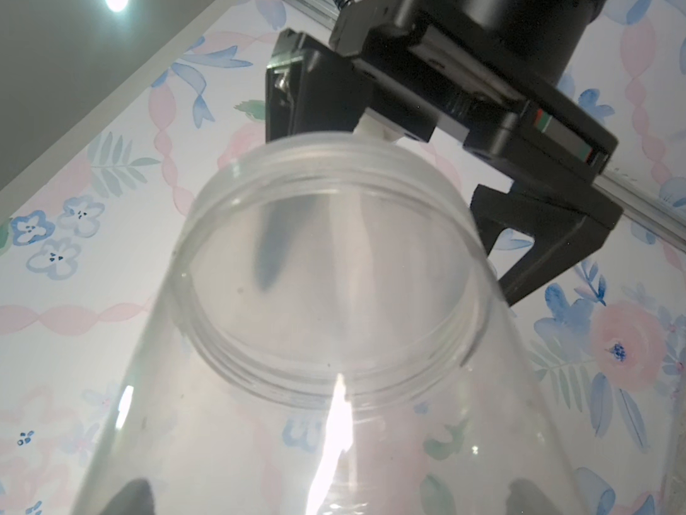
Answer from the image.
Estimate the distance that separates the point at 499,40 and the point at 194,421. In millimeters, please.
It comes to 133 mm.
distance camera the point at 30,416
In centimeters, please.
Looks like 48.8 cm.
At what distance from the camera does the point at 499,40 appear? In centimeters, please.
Around 13.4 cm.
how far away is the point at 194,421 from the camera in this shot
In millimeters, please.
Maybe 63 mm.
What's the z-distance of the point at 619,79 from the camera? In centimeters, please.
63.9 cm, roughly.
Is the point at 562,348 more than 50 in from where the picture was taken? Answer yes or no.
no
